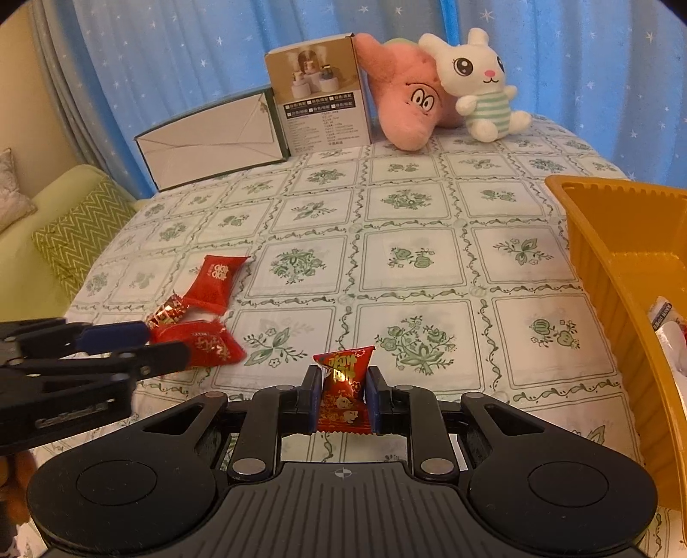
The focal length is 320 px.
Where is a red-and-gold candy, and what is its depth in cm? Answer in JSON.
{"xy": [341, 386], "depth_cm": 13.4}
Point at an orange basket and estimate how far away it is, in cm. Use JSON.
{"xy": [601, 258], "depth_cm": 14.1}
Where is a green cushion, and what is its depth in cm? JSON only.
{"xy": [82, 232], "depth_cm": 85.2}
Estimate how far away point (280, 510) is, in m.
0.045
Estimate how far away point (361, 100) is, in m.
0.417
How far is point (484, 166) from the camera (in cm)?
35.4
